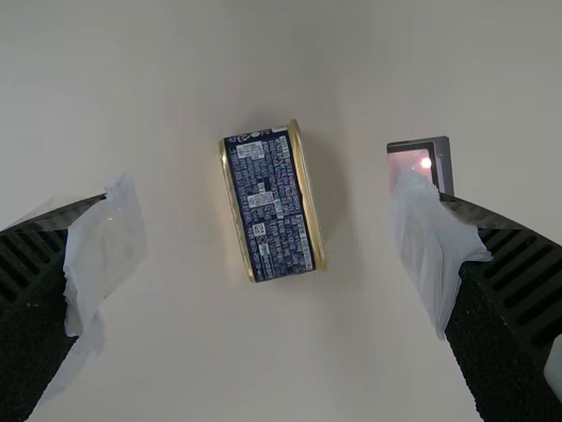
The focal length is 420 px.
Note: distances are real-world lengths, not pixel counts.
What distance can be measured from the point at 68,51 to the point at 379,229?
0.249 meters

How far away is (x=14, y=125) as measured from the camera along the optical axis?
277 mm

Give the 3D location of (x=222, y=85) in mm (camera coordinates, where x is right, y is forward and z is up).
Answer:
(-41, 292, 87)

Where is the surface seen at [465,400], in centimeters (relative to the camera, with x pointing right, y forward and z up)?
(15.0, 33.6, -15.4)

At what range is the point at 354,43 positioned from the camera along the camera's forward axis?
0.301 meters

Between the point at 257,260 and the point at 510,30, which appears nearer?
the point at 257,260

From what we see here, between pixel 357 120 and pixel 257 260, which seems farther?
pixel 357 120

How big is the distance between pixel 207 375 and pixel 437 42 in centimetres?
30.2

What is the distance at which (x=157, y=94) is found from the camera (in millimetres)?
287

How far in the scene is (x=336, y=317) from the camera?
0.317m

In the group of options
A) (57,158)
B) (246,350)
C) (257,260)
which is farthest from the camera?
(246,350)

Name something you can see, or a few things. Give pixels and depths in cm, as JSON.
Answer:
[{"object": "can", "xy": [271, 203], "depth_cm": 25.3}]

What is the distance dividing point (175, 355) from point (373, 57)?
26.1 cm

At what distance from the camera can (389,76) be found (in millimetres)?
306

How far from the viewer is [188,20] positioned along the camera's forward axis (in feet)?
0.935

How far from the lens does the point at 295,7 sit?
29.3 centimetres

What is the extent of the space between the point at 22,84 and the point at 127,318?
0.562 feet

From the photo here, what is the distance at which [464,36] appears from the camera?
1.020 feet
